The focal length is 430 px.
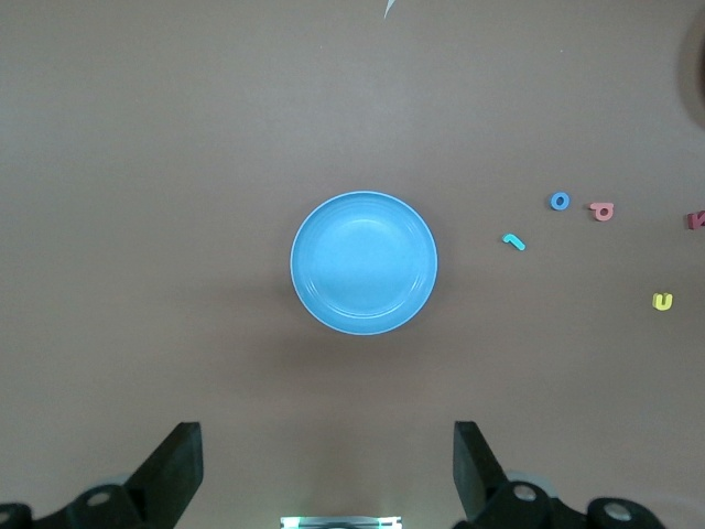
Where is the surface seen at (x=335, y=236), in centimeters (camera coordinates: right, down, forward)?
(-2.8, -4.5, 58.5)

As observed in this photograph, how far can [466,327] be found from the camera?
2.034 ft

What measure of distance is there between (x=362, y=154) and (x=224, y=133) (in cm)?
18.5

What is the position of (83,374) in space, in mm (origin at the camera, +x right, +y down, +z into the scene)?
(-403, 155, 625)

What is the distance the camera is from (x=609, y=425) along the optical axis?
654 millimetres

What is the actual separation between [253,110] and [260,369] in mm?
362

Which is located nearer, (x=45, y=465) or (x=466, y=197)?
(x=466, y=197)

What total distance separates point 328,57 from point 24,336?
1.908ft

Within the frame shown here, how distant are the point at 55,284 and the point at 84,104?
0.826 ft

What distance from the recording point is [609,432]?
65.7cm

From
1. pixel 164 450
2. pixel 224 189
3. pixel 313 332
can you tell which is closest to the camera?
pixel 164 450

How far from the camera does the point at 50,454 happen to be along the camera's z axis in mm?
650

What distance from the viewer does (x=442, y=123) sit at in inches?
22.20

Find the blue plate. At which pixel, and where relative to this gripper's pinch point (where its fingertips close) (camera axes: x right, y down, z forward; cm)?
(365, 262), offset (2.3, -7.1, 42.7)

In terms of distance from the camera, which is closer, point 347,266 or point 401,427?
point 347,266

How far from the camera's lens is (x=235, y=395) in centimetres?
63.5

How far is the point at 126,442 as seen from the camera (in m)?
0.65

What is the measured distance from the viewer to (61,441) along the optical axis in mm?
646
